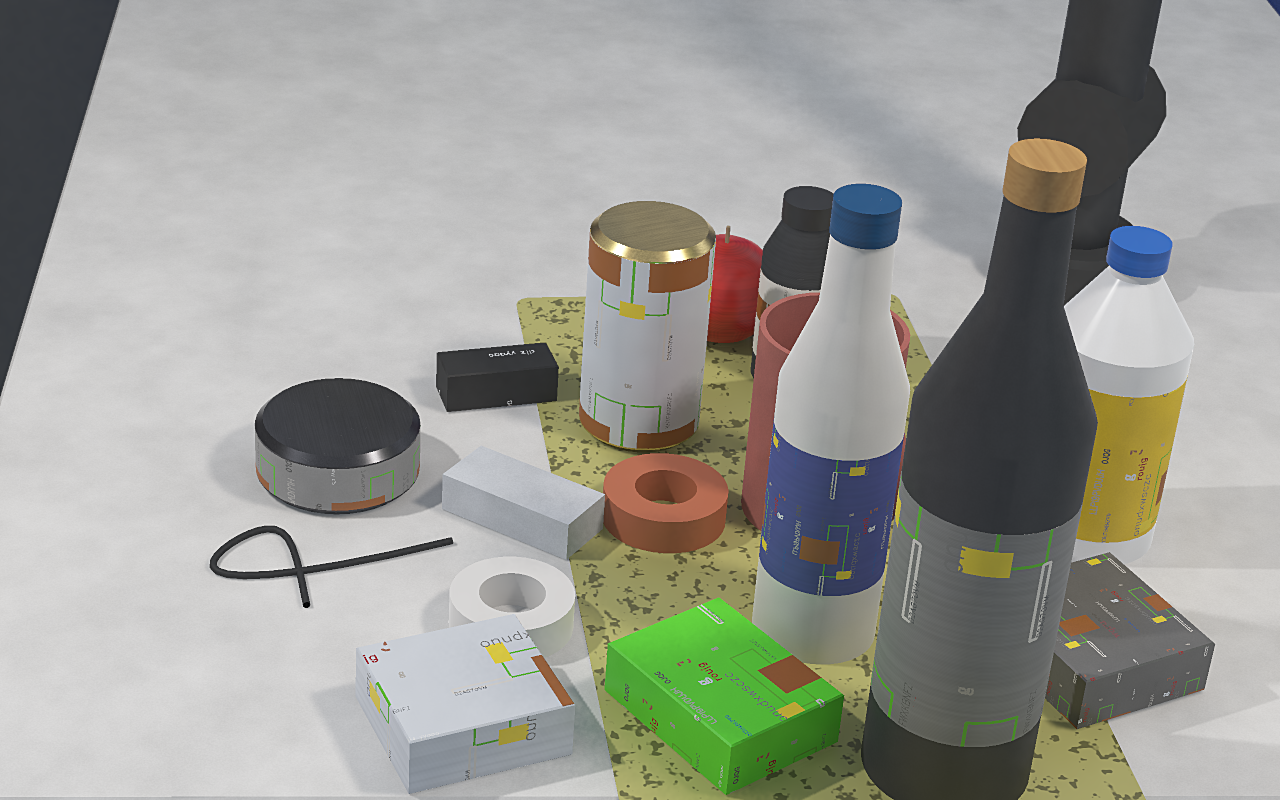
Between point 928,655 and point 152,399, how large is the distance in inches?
19.55

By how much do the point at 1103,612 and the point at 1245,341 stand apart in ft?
1.184

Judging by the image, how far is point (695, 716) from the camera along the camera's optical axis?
103.2 cm

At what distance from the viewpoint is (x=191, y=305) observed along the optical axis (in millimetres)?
1373

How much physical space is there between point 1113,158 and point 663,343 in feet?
1.067

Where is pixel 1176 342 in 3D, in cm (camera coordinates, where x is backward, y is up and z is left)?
(-114.9, 2.8, -26.2)

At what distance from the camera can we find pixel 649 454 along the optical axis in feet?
4.032

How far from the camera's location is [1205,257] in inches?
59.49

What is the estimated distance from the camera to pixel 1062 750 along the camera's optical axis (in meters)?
1.072

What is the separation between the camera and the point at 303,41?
1.717 m

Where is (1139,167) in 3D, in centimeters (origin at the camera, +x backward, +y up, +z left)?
(-162.3, 16.0, -34.5)

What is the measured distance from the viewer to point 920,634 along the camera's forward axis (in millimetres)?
988

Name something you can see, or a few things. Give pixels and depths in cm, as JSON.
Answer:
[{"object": "box", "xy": [723, 694], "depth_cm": 104.5}]

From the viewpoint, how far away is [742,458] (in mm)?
1267

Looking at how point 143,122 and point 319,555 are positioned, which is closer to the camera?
point 319,555

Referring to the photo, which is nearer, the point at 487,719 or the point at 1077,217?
the point at 487,719

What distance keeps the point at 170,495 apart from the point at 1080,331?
0.466 metres

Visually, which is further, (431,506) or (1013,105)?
(1013,105)
